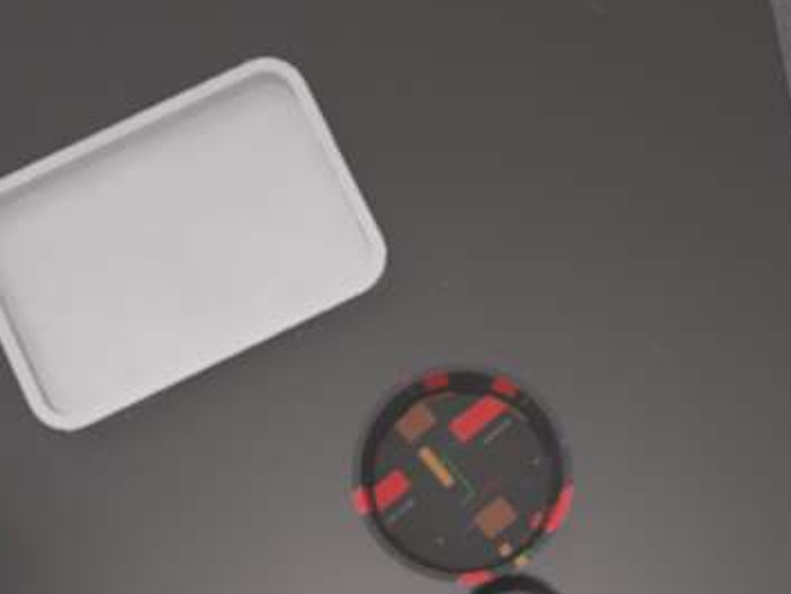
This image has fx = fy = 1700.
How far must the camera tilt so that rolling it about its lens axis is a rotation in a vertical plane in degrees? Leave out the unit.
78
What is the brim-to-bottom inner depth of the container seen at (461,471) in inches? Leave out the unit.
1.7
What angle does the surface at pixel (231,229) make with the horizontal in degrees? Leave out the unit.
0
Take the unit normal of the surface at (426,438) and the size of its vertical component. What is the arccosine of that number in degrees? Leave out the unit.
0
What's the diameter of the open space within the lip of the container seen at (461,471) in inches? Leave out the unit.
3.7
